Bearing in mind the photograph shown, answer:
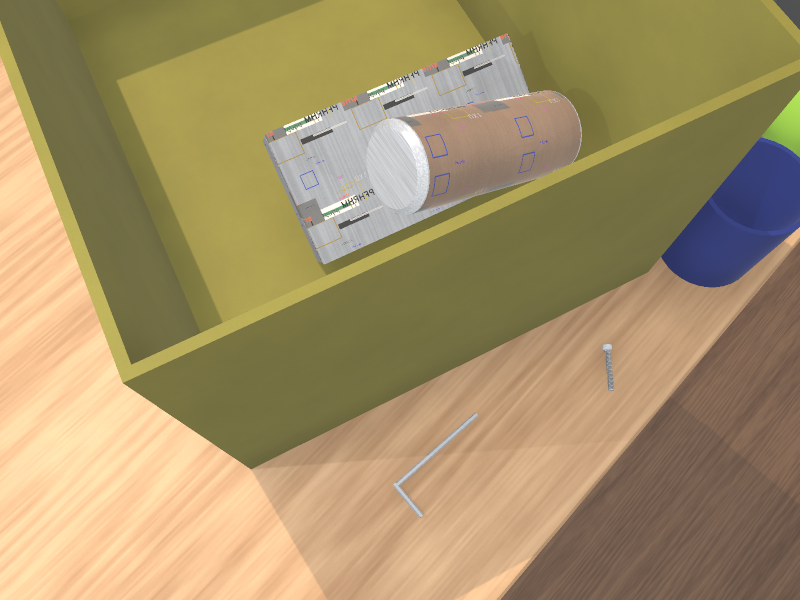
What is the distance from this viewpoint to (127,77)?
54.8cm

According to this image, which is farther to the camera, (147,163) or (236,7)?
(236,7)

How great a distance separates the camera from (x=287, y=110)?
537mm

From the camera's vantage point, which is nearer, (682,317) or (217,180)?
(682,317)

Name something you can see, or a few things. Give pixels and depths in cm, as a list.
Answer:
- bolt (608, 365): 46.3 cm
- mug (748, 203): 48.6 cm

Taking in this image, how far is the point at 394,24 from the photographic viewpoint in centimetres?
56.7

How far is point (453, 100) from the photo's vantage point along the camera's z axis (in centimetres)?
46.4

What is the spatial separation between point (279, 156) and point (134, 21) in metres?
0.230

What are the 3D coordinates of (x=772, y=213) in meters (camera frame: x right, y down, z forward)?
(0.248, -0.058, 0.467)

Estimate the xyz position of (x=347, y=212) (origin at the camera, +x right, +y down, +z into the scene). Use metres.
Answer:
(-0.034, -0.057, 0.456)

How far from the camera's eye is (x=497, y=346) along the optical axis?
1.546 ft

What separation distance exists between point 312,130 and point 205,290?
0.438 feet

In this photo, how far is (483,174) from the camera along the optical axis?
0.393 m

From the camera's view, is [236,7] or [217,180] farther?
[236,7]

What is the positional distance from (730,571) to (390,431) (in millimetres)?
1089

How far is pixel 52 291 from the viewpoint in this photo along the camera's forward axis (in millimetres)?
487

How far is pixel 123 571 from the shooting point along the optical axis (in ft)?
1.385

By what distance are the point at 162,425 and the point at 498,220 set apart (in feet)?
0.941
